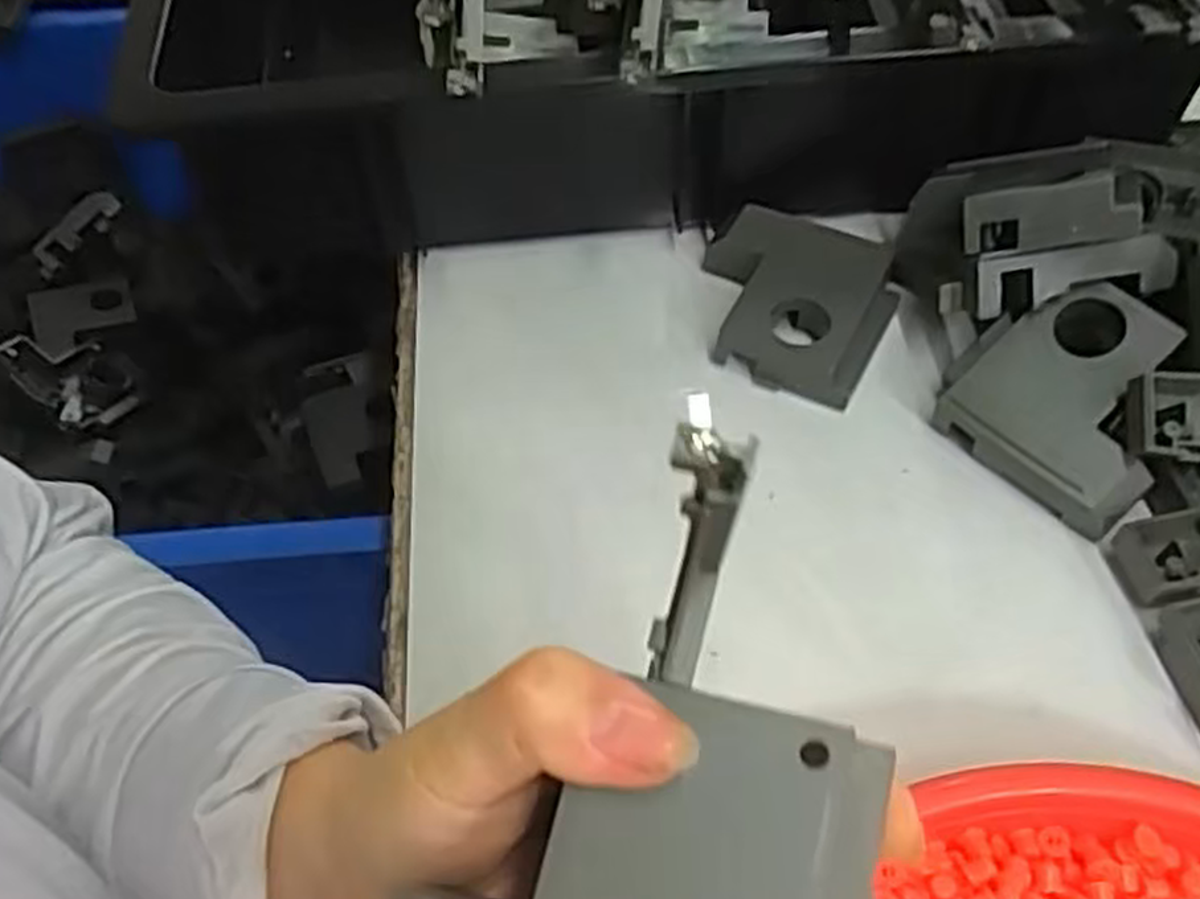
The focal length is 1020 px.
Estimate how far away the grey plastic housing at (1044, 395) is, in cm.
37.3
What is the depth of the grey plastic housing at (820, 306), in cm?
42.5
